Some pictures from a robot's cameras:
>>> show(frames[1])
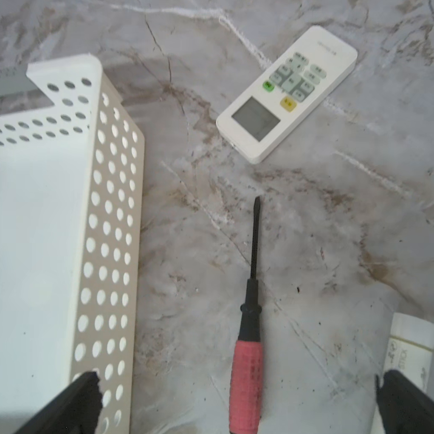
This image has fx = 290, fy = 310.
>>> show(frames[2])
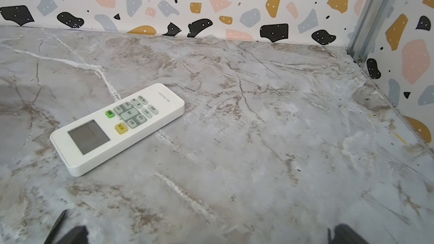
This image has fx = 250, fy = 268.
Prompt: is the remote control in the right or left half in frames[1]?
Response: right

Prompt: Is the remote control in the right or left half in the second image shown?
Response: left

